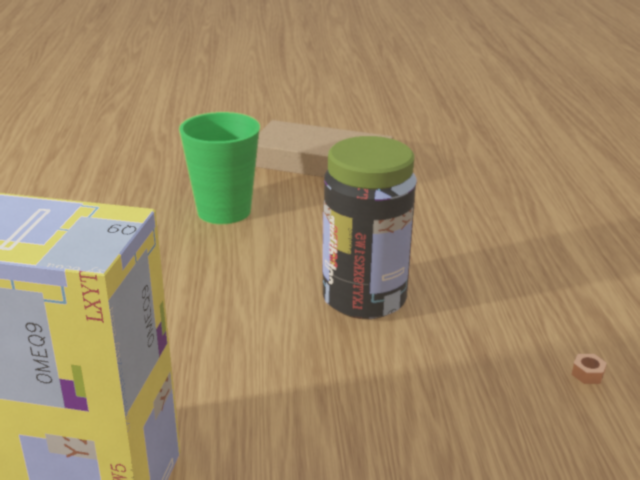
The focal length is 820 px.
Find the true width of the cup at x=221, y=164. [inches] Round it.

2 in

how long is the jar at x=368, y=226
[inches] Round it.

5 in

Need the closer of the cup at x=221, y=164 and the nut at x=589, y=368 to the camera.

The nut

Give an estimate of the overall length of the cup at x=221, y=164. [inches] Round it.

4 in

